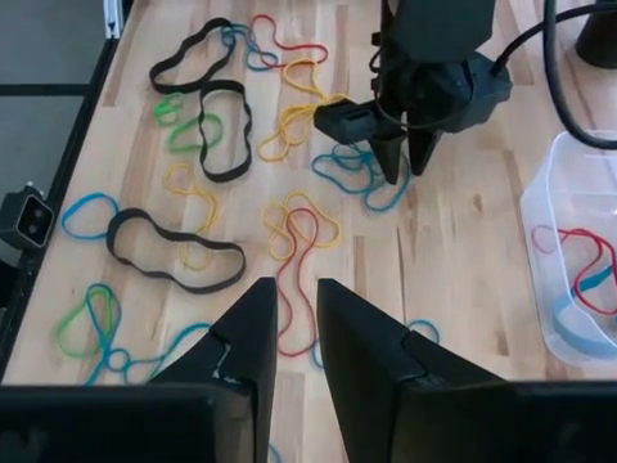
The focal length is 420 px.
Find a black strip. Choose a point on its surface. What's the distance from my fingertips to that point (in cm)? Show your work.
Where the fingertips would meet: at (305, 300), depth ≈ 10.9 cm
Black strip: at (178, 237), depth ≈ 42.9 cm
Ahead = object depth - fingertip depth = 42.9 - 10.9 = 32.0 cm
Right of the fingertips ≈ -9.9 cm
Down from the fingertips ≈ -1.0 cm
Distance = sqrt(ahead^2 + right^2 + down^2) = sqrt(32.0^2 + (-9.9)^2 + (-1.0)^2) = 33.5 cm
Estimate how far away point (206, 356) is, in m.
0.067
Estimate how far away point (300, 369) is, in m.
0.363
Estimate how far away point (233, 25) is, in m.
0.580
